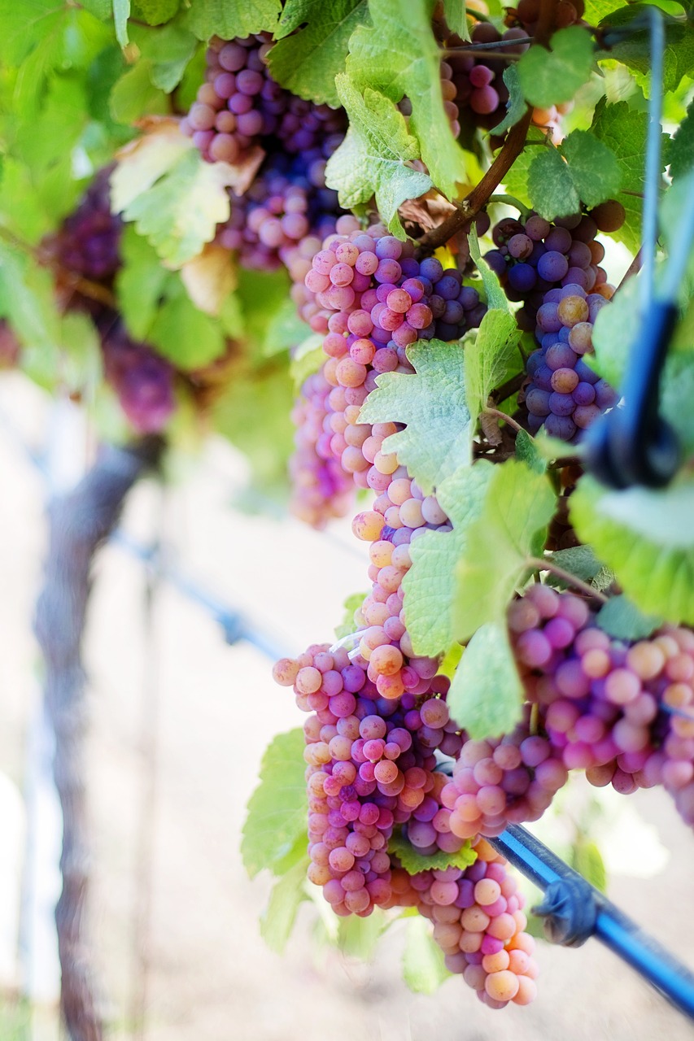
### open gripper how much for the grape cluster near (368, 773)?
a: 43 mm
b: 68 mm
b: 68 mm

### open gripper how much for the vine branch near (481, 188)?
8 mm.

### Length of the green leaf near (442, 561)?
a: 81 mm
b: 40 mm
a: 81 mm

### From this vantage point, how far off is the grape cluster near (368, 773)?
a: 301 mm
b: 495 mm
b: 495 mm

### What distance is the green leaf near (442, 561) from the camera at?
a: 449 mm
b: 293 mm
a: 449 mm

